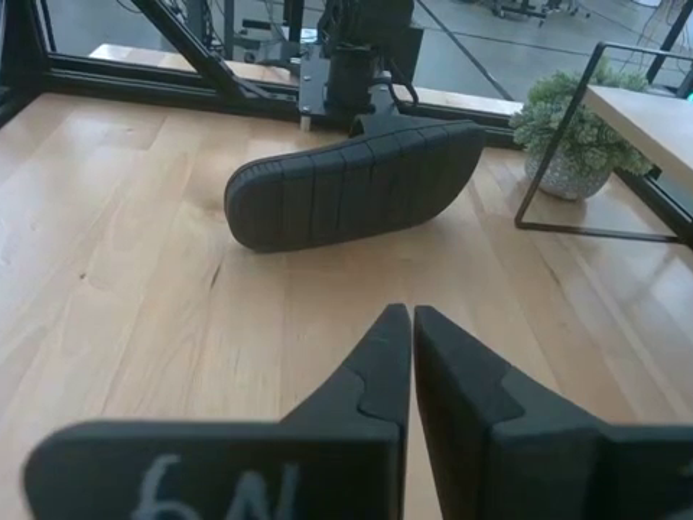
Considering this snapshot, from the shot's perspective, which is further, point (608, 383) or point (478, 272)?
point (478, 272)

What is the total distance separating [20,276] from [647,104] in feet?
1.544

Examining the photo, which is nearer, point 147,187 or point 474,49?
point 147,187

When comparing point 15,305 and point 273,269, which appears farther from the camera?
point 273,269

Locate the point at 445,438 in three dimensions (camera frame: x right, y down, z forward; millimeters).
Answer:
(17, 31, 80)

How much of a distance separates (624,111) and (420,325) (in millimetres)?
322

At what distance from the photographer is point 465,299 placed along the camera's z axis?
14.55 inches

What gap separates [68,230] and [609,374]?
0.415 m

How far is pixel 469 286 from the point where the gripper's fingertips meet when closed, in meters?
0.288

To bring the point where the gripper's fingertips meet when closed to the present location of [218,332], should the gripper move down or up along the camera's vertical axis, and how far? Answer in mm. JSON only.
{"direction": "down", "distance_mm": 29}

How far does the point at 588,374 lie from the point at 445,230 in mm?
178

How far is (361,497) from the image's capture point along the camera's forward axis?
36 millimetres

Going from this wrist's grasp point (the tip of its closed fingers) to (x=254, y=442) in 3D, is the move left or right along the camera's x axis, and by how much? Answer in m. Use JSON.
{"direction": "left", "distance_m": 0.022}

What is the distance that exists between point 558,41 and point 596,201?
3.788m

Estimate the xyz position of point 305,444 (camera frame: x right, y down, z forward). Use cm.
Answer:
(-0.3, 1.4, 3.5)

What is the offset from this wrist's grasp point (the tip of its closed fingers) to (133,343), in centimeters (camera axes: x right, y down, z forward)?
(-14.5, 3.2, 18.4)

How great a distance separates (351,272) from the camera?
0.376 meters

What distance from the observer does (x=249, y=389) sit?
0.918ft

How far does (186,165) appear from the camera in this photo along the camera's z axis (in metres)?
0.461

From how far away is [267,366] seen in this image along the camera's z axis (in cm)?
29.5

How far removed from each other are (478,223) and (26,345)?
1.231 ft

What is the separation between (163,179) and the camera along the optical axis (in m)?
0.437

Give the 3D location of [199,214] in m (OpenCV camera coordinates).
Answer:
(-0.123, -0.038, 0.404)

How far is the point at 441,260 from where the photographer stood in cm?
40.6

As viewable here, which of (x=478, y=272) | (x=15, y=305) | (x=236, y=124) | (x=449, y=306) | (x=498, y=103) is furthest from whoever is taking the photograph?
(x=498, y=103)

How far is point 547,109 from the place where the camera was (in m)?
0.463

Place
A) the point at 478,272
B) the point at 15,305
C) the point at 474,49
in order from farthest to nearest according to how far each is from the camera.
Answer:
the point at 474,49 > the point at 478,272 > the point at 15,305
